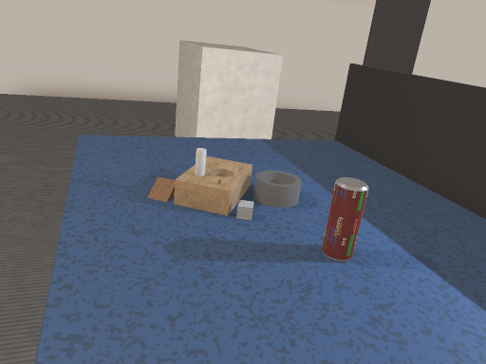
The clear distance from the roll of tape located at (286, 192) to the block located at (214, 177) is 2.0 centimetres.
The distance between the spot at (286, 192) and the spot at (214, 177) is 15.4 centimetres.
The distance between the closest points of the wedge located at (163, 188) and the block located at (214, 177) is 1.5 centimetres.
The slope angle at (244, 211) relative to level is 89 deg.
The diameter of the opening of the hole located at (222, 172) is 5.2 centimetres.
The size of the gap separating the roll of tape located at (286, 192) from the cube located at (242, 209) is 6.4 centimetres.
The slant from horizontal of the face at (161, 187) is 33 deg.
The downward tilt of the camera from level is 21 deg.
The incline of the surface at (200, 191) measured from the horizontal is 90 deg.
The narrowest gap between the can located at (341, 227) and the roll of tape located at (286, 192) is 16.4 centimetres.
